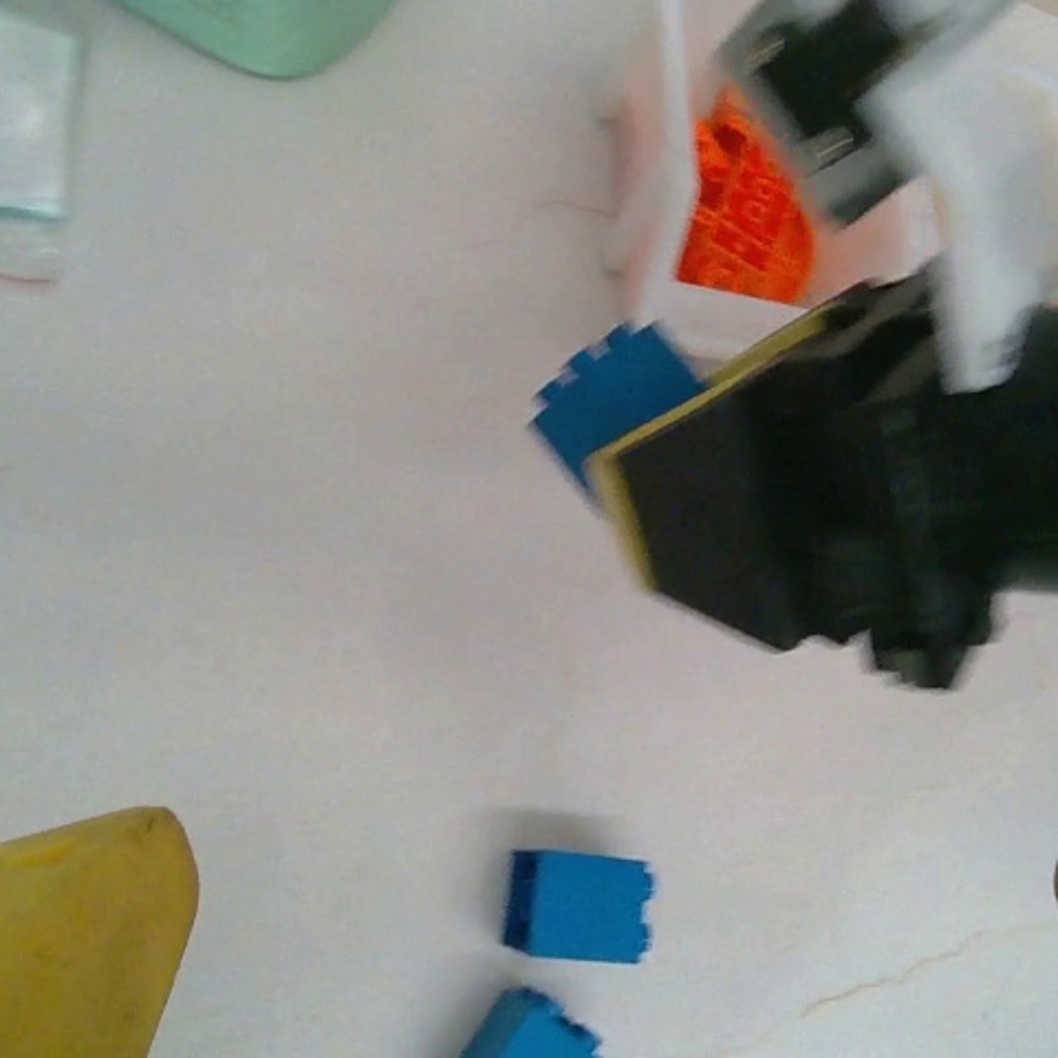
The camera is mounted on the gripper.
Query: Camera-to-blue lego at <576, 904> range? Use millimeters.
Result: 274
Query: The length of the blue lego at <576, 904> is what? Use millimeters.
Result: 47
